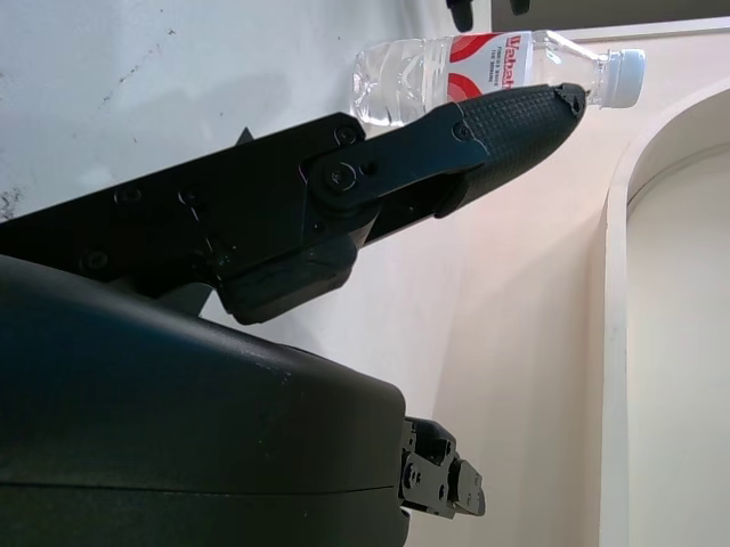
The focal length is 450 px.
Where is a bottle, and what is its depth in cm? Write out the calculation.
Pixel: (404, 79)
Edges: (353, 86), (644, 63)
Size in the image = √((644 − 353)² + (86 − 63)²) = 292 px
True size ≈ 17.3 cm
Distance = focal length × true size ÷ size in the image = 450 × 17.3 ÷ 292 = 26.7 cm
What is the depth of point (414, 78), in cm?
28.3
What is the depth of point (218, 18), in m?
0.182
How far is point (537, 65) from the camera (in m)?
0.267
